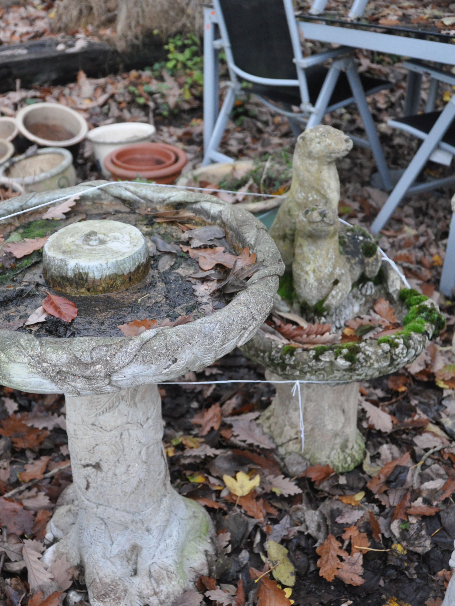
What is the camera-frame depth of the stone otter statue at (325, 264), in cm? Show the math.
Edges: (306, 208), (328, 310)
True size parallel to the image plane ~ 39.3 cm
Size in the image = sqrt((328 - 306)**2 + (310 - 208)**2) = 104 px
Focal length ~ 580 px
Depth = focal length * true size / size in the image = 580 * 39.3 / 104 = 219.2 cm
